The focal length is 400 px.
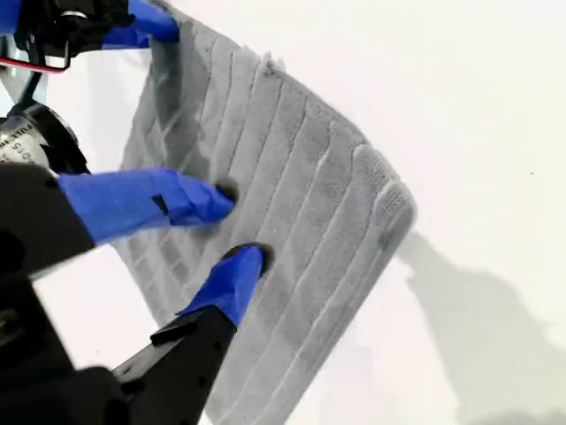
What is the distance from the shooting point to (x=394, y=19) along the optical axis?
21.8 centimetres

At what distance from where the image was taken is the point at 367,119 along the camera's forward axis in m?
0.235

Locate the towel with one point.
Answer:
(301,186)

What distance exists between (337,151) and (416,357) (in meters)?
0.126

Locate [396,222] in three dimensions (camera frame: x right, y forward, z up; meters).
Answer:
(0.061, 0.222, -0.006)

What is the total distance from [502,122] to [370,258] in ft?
0.317

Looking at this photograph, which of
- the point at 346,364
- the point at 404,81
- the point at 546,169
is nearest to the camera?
the point at 546,169

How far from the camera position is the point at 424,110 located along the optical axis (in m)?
0.210

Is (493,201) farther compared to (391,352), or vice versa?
(391,352)

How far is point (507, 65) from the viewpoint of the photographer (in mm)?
181

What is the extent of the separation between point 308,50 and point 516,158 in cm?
14.5

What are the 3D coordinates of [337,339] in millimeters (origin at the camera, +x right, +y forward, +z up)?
(33, 262, -83)

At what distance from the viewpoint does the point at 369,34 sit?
0.230 m

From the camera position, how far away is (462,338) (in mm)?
209

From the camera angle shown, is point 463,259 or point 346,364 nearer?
point 463,259

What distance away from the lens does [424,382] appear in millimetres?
227

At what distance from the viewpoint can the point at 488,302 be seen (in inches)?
7.77

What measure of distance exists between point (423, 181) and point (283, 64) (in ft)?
0.428
